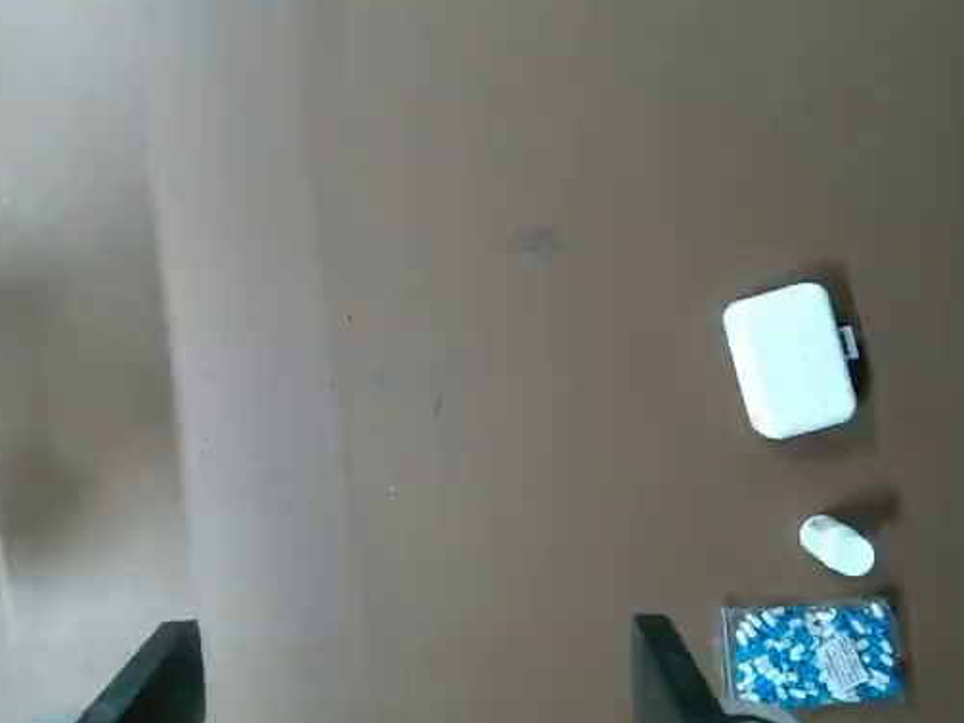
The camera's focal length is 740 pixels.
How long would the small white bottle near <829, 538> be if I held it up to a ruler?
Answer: 0.061 metres.
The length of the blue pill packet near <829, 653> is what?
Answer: 0.135 metres.
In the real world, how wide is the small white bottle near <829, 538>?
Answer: 0.034 metres.
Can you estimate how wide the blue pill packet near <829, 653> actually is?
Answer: 0.080 metres.
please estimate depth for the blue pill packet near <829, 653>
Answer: 0.575 metres.
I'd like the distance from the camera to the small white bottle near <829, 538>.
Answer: 0.544 metres.
